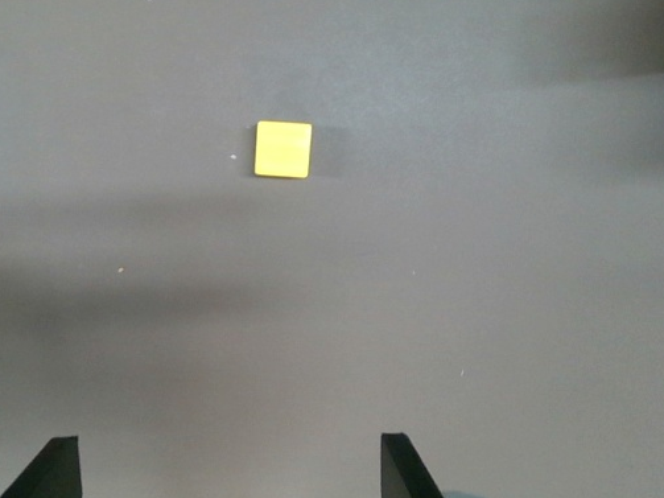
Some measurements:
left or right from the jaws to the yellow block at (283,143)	Right.
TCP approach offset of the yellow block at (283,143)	32.6 cm.
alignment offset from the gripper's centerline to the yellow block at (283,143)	3.1 cm right; 12.9 cm up.
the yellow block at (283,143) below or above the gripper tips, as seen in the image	Above.
